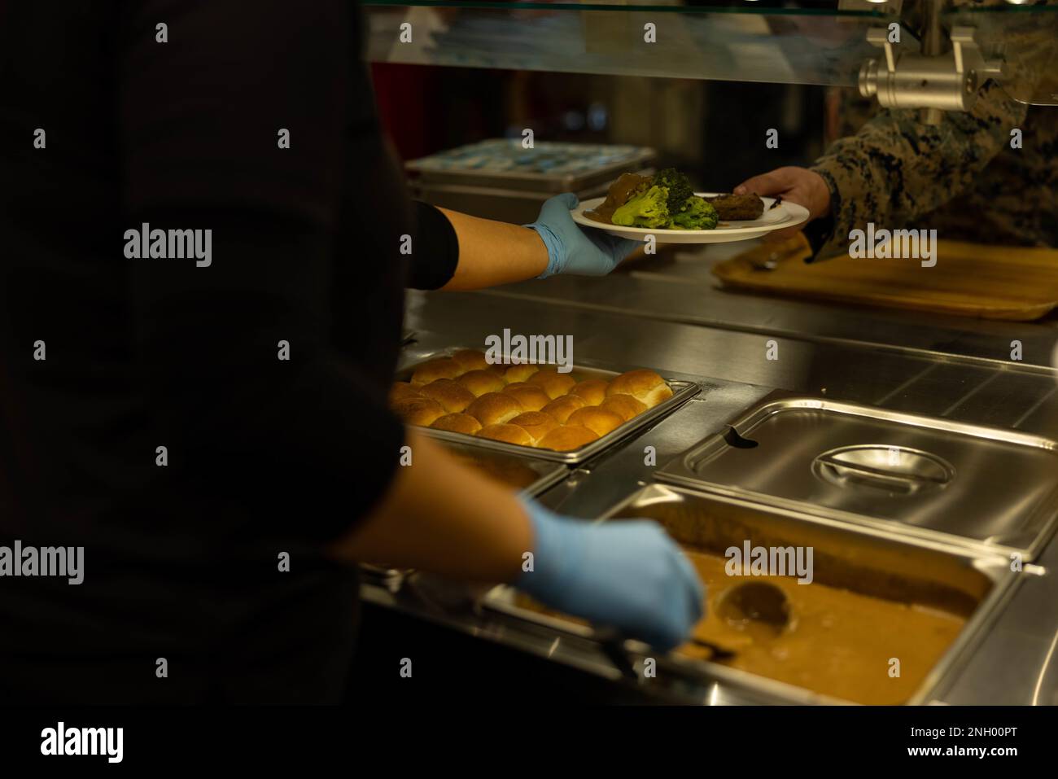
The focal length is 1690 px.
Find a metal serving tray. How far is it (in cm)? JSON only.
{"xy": [832, 564], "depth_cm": 164.2}
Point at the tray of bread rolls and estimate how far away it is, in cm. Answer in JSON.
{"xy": [531, 404], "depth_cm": 193.1}
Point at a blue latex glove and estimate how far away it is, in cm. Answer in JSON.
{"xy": [614, 575], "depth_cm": 137.9}
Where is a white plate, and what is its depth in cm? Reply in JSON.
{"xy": [705, 236], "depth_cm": 186.9}
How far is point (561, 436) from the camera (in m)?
1.822
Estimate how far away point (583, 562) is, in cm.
137.1
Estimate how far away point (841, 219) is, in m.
2.274
